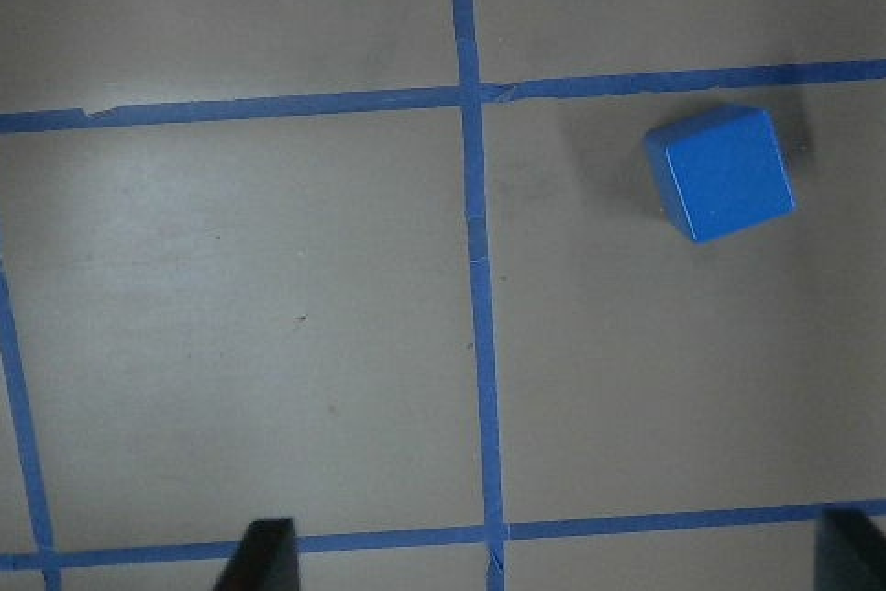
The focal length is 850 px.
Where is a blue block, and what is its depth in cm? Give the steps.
Location: (718, 169)
Endpoints: (702, 115), (739, 229)
Size in pixels = sqrt((739 - 702)**2 + (229 - 115)**2) = 120 px
Actual size ~ 5.5 cm
Distance from the camera = focal length * actual size / size in pixels = 850 * 5.5 / 120 = 39.0 cm
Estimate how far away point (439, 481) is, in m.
0.462
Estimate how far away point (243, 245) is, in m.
0.433
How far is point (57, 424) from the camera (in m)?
0.450
